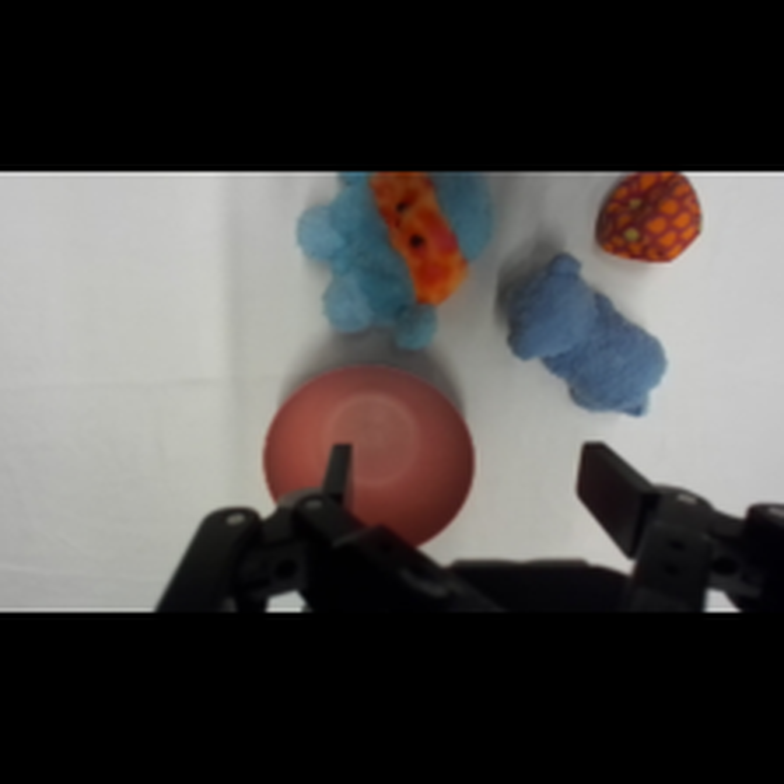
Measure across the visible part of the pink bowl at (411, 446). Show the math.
True span ≈ 17.2 cm
Edge pixels: (277, 415), (471, 478)
Span in pixels = √((471 − 277)² + (478 − 415)²) = 204 px
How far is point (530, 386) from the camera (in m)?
0.398
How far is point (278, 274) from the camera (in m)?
0.366
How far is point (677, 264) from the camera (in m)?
0.365
